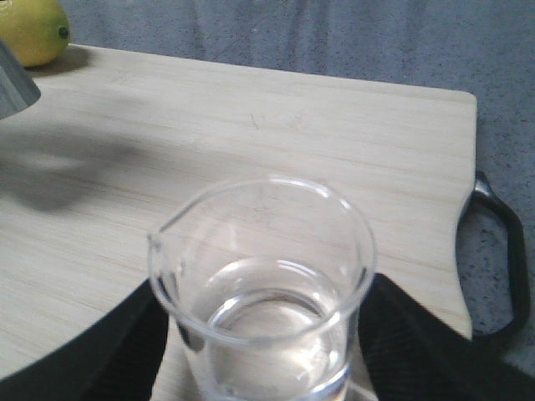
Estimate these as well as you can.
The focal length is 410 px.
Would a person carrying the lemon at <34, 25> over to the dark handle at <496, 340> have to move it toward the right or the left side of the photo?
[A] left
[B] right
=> B
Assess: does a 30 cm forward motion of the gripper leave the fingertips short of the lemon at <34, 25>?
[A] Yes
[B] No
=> B
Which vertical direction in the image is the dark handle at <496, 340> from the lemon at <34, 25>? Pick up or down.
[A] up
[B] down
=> B
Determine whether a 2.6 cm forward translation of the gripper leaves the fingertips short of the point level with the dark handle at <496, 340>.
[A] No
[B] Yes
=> A
